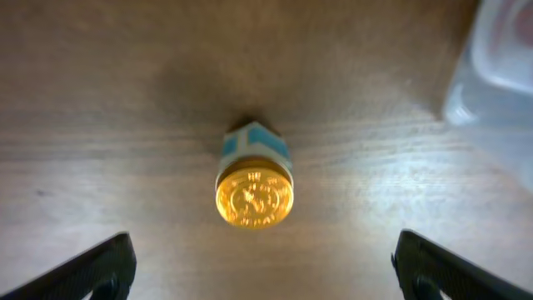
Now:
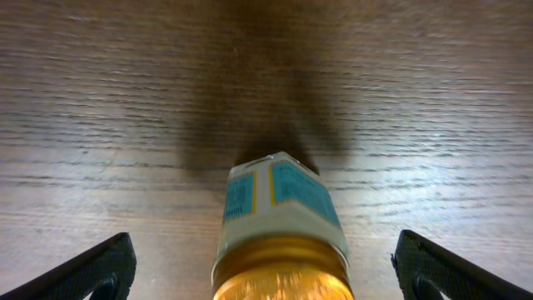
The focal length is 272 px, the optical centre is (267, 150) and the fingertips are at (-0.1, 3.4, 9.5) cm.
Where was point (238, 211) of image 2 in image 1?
[229, 153]
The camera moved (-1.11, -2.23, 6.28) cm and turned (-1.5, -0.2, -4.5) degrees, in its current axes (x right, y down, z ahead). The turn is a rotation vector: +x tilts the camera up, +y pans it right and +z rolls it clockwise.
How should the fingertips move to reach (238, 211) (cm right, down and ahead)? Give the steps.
Match in image 1: (229, 153)
Lens distortion: small
Without the rotation = (229, 153) rotated by (1.5, 0.2, 4.5) degrees = (230, 143)
Shift in y = 143 - 211 = -68 px
Pixels from centre = 143 - 150 = -7 px
Depth = (focal length * move down - pixels from centre * move ahead) / shift = (272 * (-2.23) - (-7) * 6.28) / (-68) = (-606.56 - (-43.96)) / (-68) = -562.6 / (-68) = 8.3 cm
Right of the camera = (x - centre x) * depth / focal length = (238 - 267) * 8.3 / 272 = -0.9 cm
Down from the camera = (y - centre y) * depth / focal length = (211 - 150) * 8.3 / 272 = 1.9 cm
From the fingertips = (right, down, depth) - fingertips = (-0.9, 1.9, 8.3) - (-0.1, 3.4, 9.5) = (-0.8, -1.5, -1.2) cm
If I closed now, would that point be between the fingertips? no
